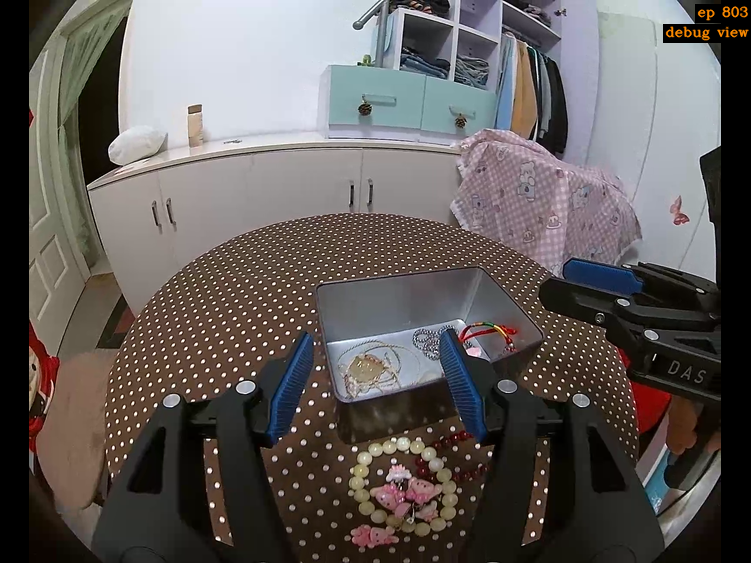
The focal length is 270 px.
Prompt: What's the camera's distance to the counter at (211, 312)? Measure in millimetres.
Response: 231

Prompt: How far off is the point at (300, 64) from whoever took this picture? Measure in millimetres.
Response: 947

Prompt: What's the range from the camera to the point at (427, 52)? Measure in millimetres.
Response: 951

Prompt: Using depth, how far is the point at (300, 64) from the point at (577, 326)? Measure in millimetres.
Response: 1373

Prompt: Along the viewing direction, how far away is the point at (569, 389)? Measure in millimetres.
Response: 180

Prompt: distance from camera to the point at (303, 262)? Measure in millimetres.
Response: 320

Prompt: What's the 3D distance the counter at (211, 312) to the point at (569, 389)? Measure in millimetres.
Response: 355

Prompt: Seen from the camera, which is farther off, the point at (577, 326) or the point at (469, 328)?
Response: point at (577, 326)

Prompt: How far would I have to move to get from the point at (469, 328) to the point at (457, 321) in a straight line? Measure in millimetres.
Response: 32

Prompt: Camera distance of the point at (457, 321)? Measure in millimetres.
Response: 245

